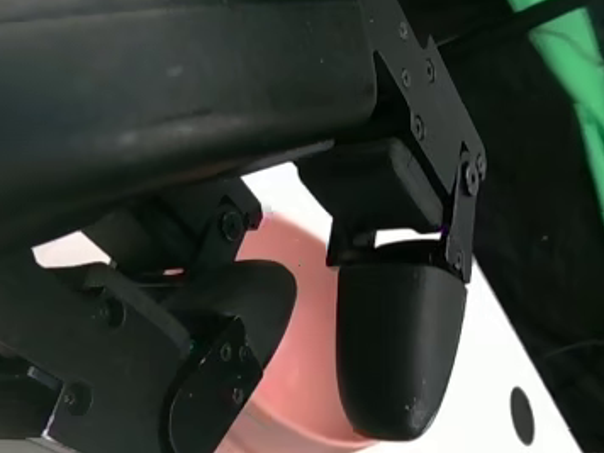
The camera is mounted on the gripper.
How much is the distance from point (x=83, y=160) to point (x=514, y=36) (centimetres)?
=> 80 centimetres
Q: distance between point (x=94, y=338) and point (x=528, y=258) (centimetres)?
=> 92 centimetres
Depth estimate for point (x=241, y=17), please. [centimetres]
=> 8 centimetres
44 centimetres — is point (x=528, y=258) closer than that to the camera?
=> no
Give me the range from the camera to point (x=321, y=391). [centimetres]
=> 33 centimetres
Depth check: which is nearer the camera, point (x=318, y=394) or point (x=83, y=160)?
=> point (x=83, y=160)
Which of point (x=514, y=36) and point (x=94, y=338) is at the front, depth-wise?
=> point (x=94, y=338)
